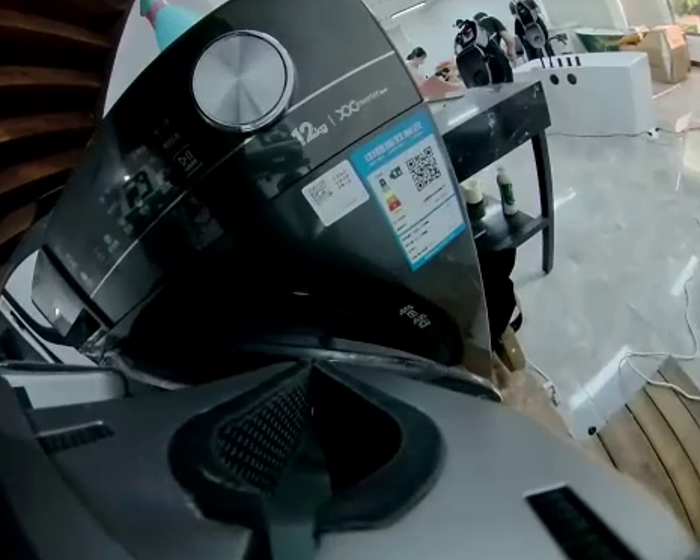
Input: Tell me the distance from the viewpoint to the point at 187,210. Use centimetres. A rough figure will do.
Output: 13 cm.
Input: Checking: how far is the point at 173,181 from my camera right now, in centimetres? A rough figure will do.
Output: 12 cm.
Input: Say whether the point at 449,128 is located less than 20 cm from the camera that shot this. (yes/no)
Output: No.
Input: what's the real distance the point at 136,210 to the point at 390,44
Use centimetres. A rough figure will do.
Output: 22 cm.
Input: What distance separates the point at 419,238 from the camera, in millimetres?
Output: 187 mm.
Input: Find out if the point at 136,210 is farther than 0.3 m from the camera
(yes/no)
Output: No.
